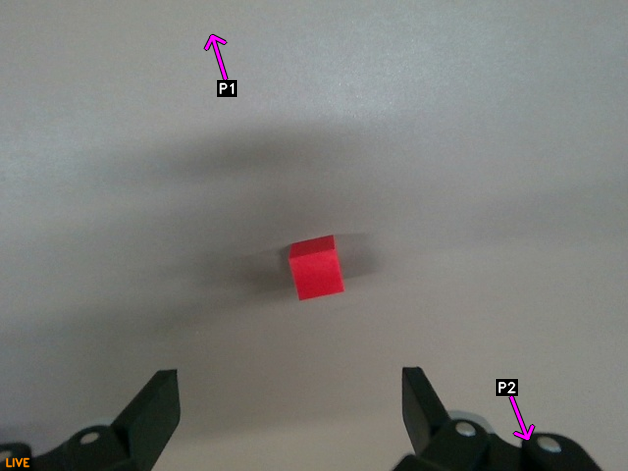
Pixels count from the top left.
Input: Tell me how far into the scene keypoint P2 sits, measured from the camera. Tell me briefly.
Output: It's roughly 0.100 m from the lens.
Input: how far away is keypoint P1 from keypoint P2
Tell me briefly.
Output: The distance is about 0.283 m.
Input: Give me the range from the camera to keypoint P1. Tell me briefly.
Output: Depth: 0.262 m.
